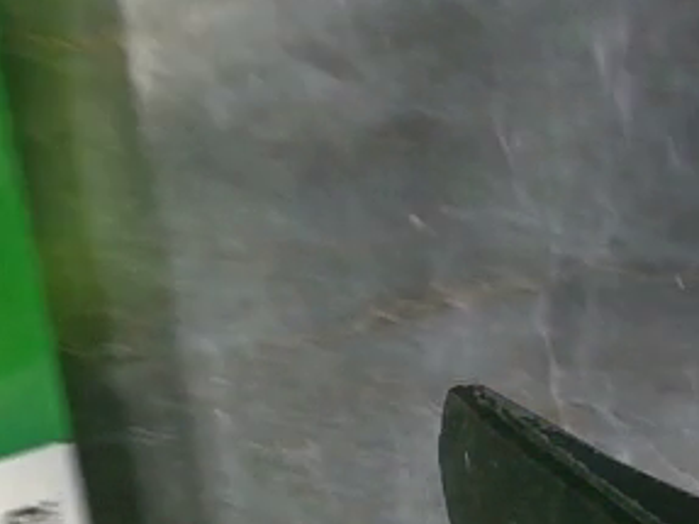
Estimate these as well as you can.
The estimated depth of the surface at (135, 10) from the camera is 16.9 centimetres.
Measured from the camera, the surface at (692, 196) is 16.7 centimetres away.
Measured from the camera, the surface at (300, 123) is 17.2 centimetres away.
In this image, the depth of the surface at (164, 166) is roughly 17.9 centimetres.
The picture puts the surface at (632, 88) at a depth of 16.2 centimetres.
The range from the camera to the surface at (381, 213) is 17.6 centimetres.
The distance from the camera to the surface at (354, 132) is 17.1 centimetres.
